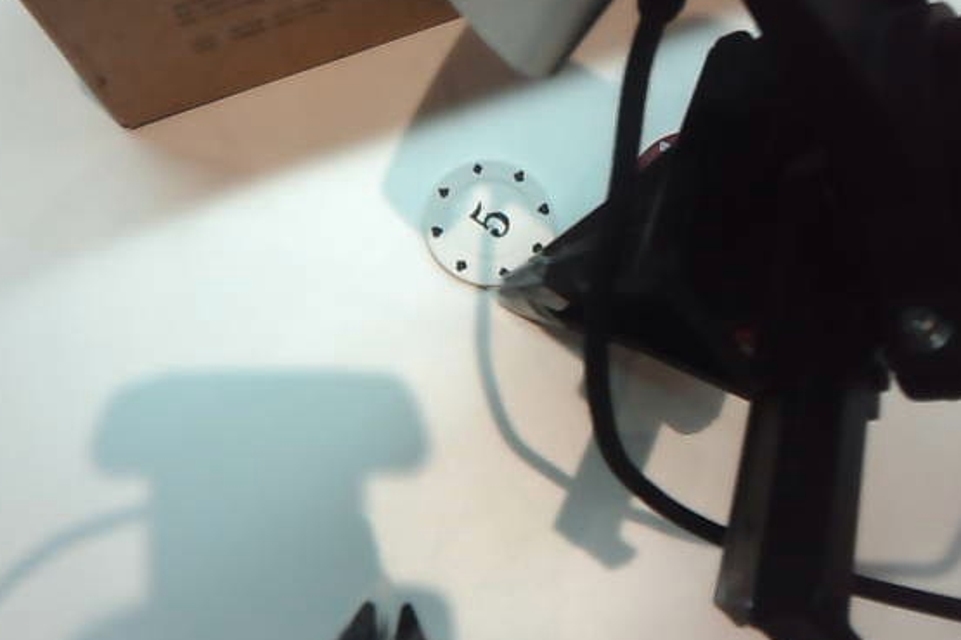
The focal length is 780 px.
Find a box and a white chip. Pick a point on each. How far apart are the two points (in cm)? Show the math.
Box: pixel (180, 7), depth ≈ 20.1 cm
White chip: pixel (489, 211), depth ≈ 23.4 cm
Offset across the image ≈ 9.2 cm
Depth offset = 23.4 − 20.1 = 3.3 cm
Total distance = √(offset across the image² + depth offset²) = √(9.2² + 3.3²) = 9.8 cm
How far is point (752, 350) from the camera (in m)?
0.141
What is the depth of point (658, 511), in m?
0.216
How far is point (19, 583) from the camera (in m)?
0.207
